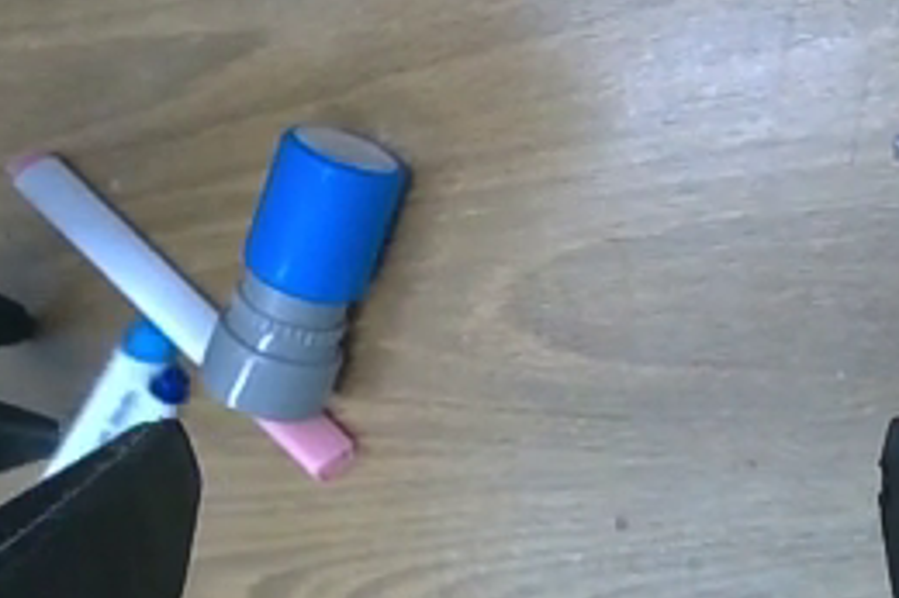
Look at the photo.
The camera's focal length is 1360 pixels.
the blue cap at (337, 188) broader than 1 cm
Reply YES or NO.
=> YES
Please tell me the depth of the blue cap at (337, 188) as seen from the camera. I need it in cm. Number only.
=> 28.1
